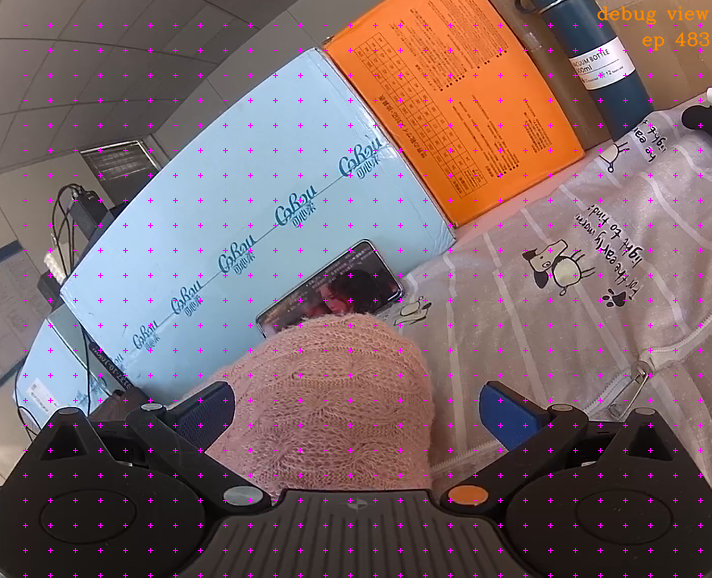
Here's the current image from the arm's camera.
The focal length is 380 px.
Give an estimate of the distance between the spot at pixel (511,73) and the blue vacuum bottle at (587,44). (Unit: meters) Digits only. 0.11
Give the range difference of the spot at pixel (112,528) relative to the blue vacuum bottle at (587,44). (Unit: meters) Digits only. -0.23
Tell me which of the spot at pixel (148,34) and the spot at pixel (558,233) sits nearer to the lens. spot at pixel (558,233)
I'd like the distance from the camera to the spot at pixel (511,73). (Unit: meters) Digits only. 0.36
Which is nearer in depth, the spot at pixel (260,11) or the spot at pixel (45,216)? spot at pixel (45,216)
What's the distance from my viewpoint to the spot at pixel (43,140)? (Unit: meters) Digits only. 2.16
